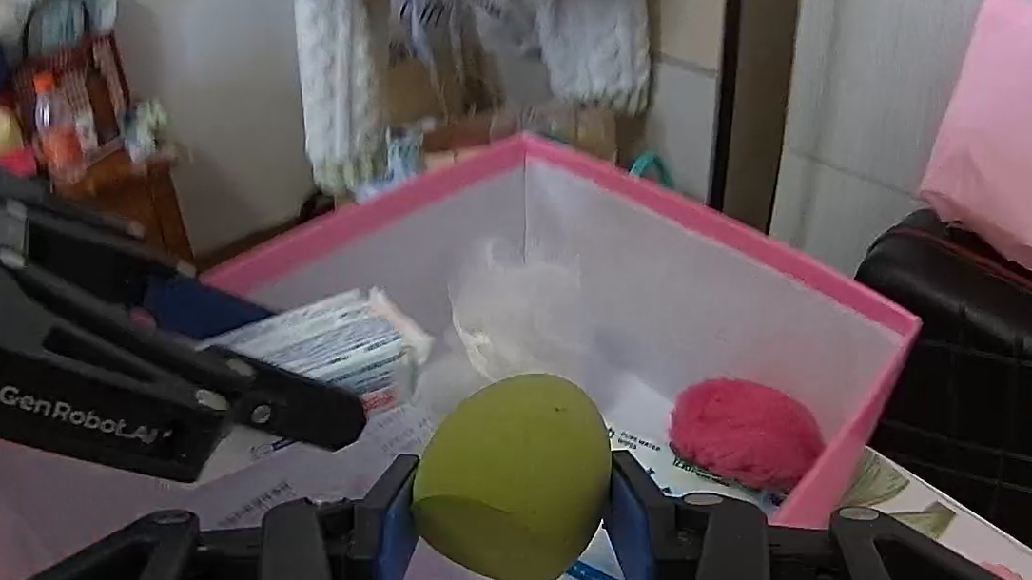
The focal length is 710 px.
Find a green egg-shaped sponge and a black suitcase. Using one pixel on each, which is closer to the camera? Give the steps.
Green egg-shaped sponge: pixel (512, 480), depth ≈ 11.8 cm
Black suitcase: pixel (1020, 377), depth ≈ 58.5 cm
Depths: 11.8 < 58.5
Closer to the camera: green egg-shaped sponge
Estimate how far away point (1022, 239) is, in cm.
58.8
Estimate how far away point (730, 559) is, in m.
0.08
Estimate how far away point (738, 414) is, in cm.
26.8
